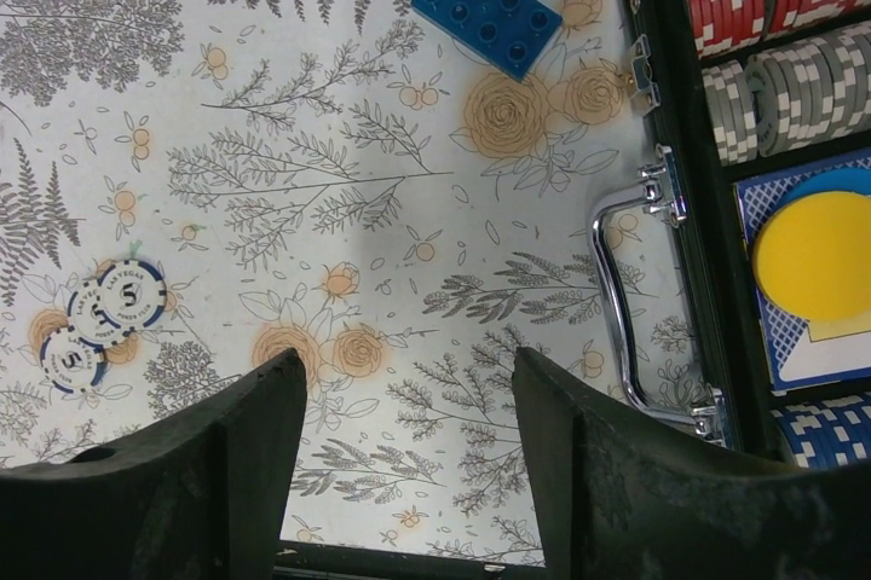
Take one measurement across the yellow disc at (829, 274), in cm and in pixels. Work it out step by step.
Actual span ≈ 4.9 cm
Edge pixels: (829, 192), (829, 319)
Span in pixels = 319 − 192 = 127 px
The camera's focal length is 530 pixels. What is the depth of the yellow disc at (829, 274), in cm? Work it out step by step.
Distance from the camera = focal length × actual span / span in pixels = 530 × 4.9 / 127 = 20.4 cm
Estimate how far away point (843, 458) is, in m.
0.200
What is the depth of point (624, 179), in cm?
24.5
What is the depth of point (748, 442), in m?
0.216
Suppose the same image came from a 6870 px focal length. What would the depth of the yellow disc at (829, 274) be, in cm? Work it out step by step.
Distance from the camera = focal length × actual span / span in pixels = 6870 × 4.9 / 127 = 265.1 cm
